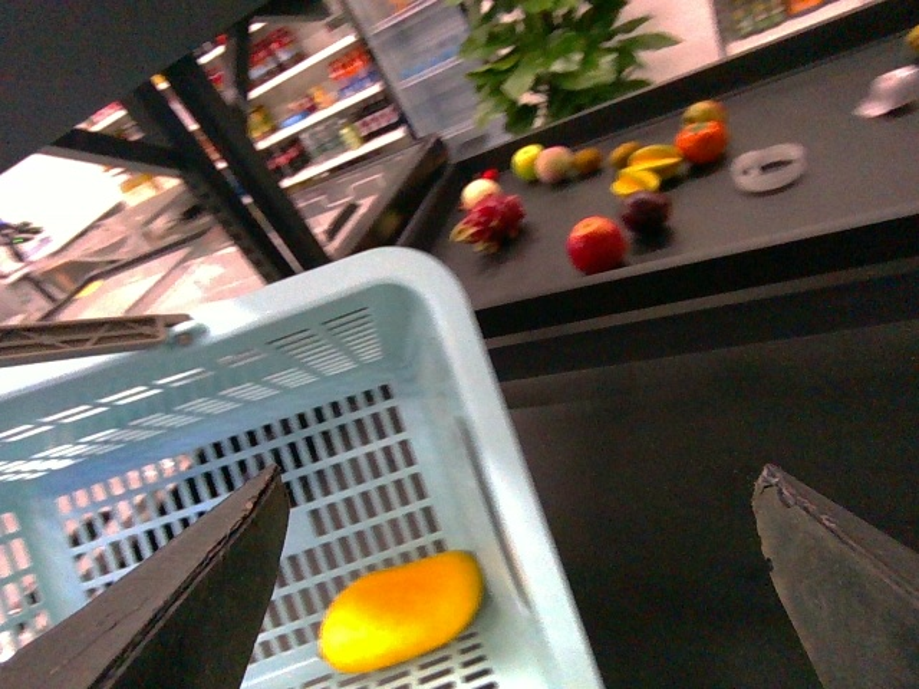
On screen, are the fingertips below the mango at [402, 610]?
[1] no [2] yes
[1] no
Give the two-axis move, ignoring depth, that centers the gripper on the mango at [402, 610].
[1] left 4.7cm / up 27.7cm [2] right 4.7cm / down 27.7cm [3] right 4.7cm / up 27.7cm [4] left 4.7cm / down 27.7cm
[4] left 4.7cm / down 27.7cm
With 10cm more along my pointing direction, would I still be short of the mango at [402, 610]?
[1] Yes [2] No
[1] Yes
